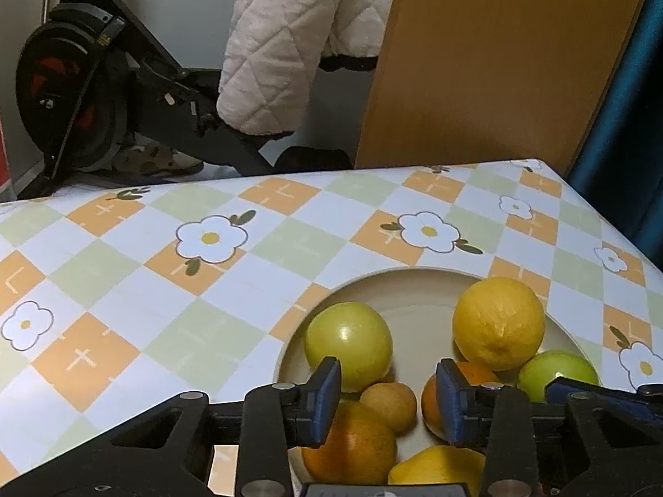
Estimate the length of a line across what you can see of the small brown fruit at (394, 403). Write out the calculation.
Actual size ≈ 3.0 cm
Edges: (373, 384), (416, 423)
Size in pixels = √((416 − 373)² + (423 − 384)²) = 58 px
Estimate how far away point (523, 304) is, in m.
0.23
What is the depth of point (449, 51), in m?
0.48
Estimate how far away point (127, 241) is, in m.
0.28
